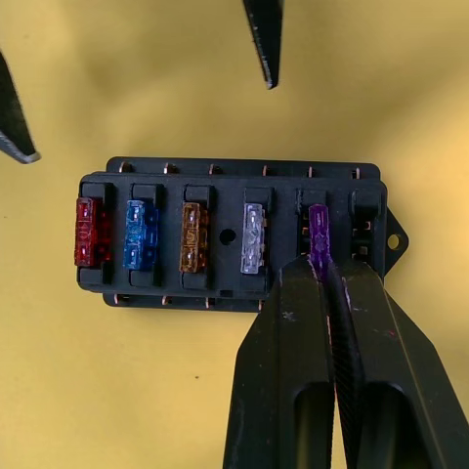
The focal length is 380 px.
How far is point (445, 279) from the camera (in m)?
0.14
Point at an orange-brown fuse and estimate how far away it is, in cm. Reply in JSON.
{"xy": [193, 237], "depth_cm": 11.8}
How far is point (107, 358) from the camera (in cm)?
14.2
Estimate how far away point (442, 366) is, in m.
0.06
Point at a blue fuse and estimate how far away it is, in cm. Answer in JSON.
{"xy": [139, 235], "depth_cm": 11.8}
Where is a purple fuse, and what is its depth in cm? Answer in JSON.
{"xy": [318, 235], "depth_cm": 10.6}
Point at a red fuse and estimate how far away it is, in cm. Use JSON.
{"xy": [89, 233], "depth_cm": 11.8}
